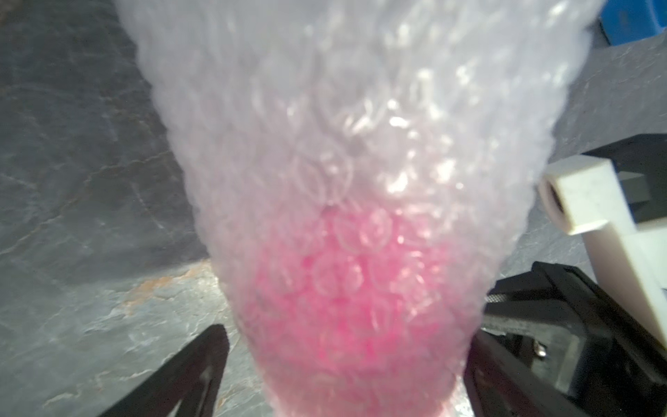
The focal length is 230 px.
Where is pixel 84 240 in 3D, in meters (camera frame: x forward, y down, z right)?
(0.098, 0.014, -0.105)

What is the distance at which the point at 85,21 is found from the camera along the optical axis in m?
0.080

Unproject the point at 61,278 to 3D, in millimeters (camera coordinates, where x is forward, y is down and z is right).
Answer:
(99, 29, -116)

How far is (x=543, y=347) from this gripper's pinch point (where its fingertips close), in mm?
94

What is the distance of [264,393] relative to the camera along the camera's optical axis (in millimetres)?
157

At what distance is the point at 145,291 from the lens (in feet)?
0.367

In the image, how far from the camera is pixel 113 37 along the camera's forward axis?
0.274 feet

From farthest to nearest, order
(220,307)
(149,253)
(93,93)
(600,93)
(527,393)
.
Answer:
1. (600,93)
2. (220,307)
3. (149,253)
4. (93,93)
5. (527,393)

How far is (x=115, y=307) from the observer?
0.109 m

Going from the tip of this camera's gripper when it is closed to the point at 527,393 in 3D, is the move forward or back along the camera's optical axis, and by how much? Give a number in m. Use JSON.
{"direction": "back", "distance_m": 0.034}

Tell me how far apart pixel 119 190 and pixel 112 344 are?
0.073m

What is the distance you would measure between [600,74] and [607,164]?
0.170 m

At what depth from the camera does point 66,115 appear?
8.5 centimetres

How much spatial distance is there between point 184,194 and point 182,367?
0.066m

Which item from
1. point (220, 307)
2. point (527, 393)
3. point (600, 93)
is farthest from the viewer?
point (600, 93)

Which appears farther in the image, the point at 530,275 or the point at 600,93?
the point at 600,93

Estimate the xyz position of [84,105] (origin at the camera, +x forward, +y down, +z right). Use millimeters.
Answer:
(86, -35, -93)

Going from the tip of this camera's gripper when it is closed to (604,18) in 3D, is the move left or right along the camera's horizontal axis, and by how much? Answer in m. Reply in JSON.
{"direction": "right", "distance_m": 0.193}

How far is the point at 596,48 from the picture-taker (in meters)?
0.175

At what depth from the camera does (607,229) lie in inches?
3.68

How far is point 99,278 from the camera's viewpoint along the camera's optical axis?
0.340ft

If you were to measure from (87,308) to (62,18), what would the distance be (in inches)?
4.23

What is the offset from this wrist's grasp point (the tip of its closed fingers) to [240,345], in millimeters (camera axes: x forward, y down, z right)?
(44, 28, -57)

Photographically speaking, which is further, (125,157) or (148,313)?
(148,313)

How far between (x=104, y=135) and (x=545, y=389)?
16.6 cm

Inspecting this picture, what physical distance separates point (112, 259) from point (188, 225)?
0.109 ft

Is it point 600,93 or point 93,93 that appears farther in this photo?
point 600,93
